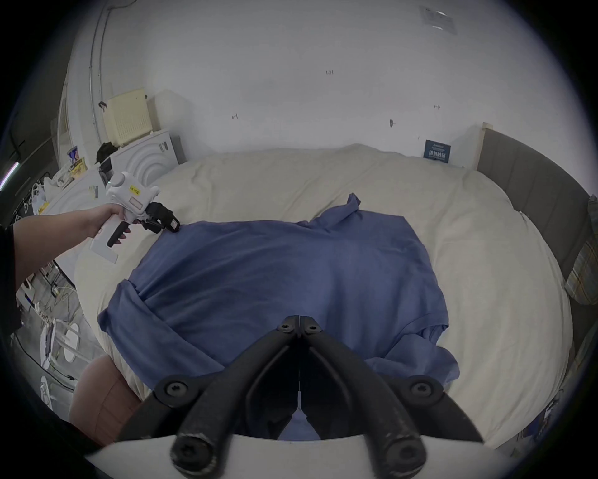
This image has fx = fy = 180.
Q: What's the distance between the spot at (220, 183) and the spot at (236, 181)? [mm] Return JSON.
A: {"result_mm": 68}
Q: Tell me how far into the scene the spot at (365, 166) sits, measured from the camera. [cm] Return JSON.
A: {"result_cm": 61.9}
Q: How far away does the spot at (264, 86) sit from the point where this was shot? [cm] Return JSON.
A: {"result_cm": 78.7}
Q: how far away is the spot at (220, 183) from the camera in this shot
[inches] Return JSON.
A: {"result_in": 23.7}
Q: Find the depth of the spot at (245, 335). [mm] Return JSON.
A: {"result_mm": 210}
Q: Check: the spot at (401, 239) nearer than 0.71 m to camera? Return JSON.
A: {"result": true}
